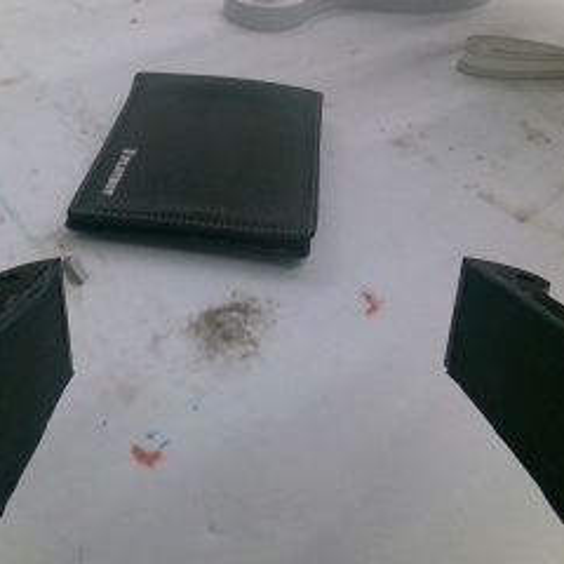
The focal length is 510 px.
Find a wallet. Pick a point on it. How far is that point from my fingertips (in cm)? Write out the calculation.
Where the fingertips would meet: pixel (257, 316), depth ≈ 11.4 cm
Wallet: pixel (200, 175), depth ≈ 21.8 cm
Ahead = object depth - fingertip depth = 21.8 - 11.4 = 10.4 cm
Right of the fingertips ≈ -1.5 cm
Down from the fingertips ≈ -5.3 cm
Total distance = √(ahead² + right² + down²) = √(10.4² + (-1.5)² + (-5.3)²) = 11.8 cm
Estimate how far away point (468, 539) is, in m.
0.140
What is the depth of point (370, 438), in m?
0.159
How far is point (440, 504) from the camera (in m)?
0.146
